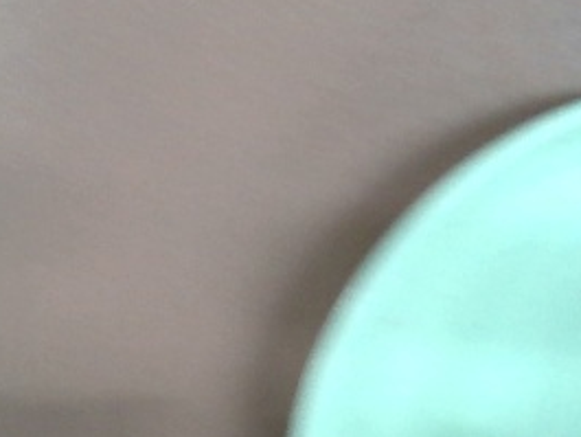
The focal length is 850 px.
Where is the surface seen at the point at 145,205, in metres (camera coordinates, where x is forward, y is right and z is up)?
(0.216, -0.037, 0.003)

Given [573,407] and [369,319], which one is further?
[573,407]

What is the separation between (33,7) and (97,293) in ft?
0.242

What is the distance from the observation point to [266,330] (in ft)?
0.727

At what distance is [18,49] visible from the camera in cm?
21.0

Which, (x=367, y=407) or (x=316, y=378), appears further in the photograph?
(x=367, y=407)

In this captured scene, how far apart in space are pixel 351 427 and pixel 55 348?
7.9 cm

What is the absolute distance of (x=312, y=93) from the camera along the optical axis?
21.6cm

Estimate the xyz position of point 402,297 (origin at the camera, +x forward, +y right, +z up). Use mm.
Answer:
(208, 27, -19)

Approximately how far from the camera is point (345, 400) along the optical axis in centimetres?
20.8

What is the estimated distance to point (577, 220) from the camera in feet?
0.713

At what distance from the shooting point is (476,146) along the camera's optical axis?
0.720 feet

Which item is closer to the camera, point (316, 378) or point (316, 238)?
point (316, 378)

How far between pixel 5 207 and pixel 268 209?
0.221 ft

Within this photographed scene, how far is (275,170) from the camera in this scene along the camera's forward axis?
0.217 m

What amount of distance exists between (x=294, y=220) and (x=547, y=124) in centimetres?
6.6

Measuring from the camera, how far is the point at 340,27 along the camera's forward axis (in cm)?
21.4

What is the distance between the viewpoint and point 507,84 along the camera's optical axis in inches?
8.59

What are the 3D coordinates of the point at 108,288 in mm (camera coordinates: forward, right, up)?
(218, -47, -18)

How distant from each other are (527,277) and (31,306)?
0.418 feet

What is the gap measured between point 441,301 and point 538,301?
2.5 centimetres
